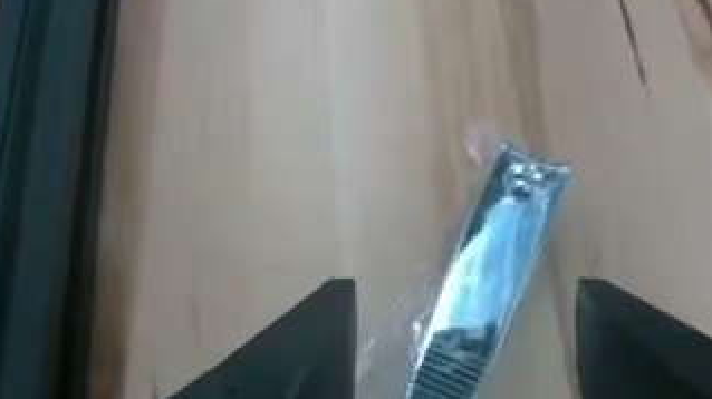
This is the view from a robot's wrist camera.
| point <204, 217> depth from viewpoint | 0.160 meters |
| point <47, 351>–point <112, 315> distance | 0.016 meters |
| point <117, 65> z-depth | 0.178 meters |
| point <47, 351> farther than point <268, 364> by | 0.064 meters |
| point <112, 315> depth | 0.153 meters |
